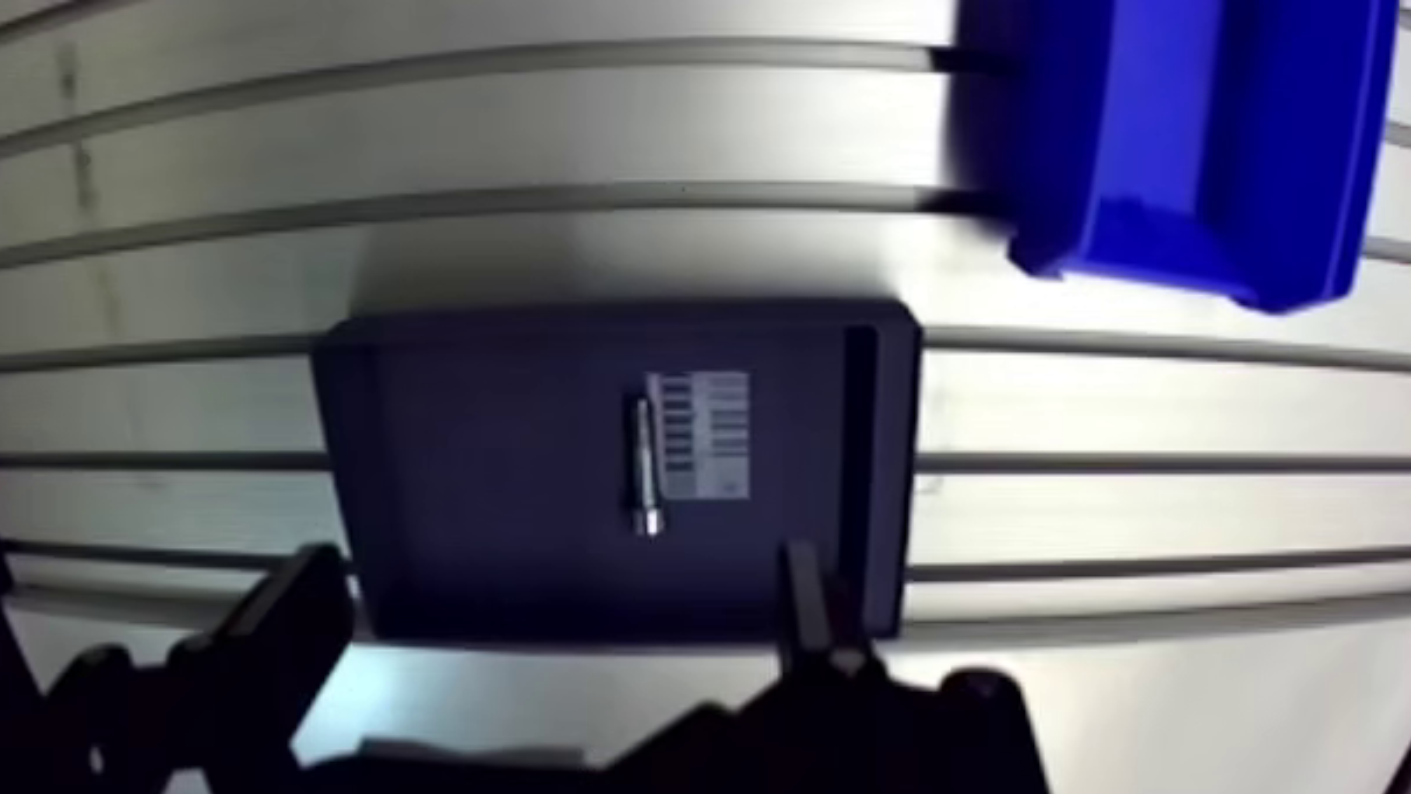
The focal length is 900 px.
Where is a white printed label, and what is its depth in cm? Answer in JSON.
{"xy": [697, 398], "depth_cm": 32.0}
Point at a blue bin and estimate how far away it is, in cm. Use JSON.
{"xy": [1204, 101], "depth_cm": 27.3}
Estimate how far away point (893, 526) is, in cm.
31.6
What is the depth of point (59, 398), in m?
0.327
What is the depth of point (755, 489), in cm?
33.5
